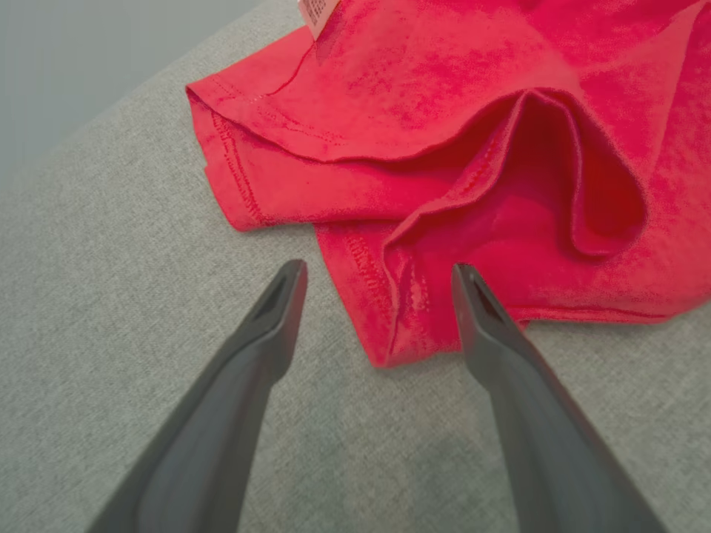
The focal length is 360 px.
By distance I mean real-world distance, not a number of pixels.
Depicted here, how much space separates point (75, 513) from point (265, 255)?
12.5 centimetres

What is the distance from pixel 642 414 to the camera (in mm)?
108

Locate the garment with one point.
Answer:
(486,112)

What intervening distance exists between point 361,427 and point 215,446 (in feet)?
0.243

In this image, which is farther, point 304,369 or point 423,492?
point 304,369

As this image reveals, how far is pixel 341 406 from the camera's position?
13.1 centimetres

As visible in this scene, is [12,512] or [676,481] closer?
[676,481]

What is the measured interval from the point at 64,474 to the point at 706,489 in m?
0.229

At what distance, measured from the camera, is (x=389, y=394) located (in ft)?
0.420

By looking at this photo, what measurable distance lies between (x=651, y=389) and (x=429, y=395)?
0.070 m

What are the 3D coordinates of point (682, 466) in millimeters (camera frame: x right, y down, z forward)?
(98, 60, 102)

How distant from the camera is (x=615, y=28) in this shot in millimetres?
154

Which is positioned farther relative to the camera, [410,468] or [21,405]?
[21,405]

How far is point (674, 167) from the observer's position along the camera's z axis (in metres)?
0.126

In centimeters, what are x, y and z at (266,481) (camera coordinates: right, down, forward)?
(-3.1, 7.5, 12.7)

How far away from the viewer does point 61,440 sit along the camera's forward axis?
154mm

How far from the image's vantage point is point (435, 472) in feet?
0.381

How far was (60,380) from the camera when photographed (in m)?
0.158
